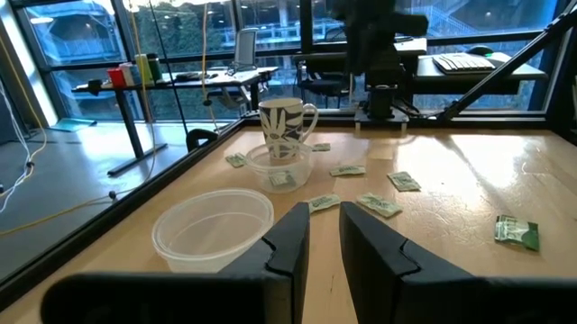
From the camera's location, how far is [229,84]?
6.482 ft

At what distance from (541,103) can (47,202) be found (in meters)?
2.99

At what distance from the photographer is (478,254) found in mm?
311

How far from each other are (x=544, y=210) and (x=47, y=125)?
5049 mm

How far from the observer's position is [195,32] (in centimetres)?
325.5

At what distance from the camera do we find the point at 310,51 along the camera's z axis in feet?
3.66

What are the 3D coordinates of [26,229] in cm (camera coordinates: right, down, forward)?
(-177.2, 43.7, 193.5)

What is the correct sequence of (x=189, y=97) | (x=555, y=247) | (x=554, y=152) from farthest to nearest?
(x=189, y=97)
(x=554, y=152)
(x=555, y=247)

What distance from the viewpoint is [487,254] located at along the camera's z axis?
0.31 metres

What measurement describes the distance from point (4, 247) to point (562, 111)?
8.706 ft

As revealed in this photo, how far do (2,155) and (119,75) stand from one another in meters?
2.39

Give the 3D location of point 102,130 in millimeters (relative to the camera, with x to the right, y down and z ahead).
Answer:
(-2593, -478, 3974)

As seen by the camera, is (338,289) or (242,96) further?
(242,96)

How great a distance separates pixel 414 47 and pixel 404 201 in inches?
30.73

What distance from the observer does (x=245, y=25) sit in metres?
3.18

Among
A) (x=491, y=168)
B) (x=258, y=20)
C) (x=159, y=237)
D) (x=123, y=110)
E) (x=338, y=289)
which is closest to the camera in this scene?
(x=159, y=237)

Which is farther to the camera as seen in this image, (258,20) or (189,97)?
(189,97)

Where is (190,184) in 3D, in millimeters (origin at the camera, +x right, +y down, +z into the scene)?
(-178, 34, 515)

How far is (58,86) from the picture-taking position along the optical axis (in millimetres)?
3893

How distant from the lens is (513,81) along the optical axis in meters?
0.72

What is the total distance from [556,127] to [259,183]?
0.63 m

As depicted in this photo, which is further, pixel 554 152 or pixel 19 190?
pixel 19 190

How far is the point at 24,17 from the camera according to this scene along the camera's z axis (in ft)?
11.65
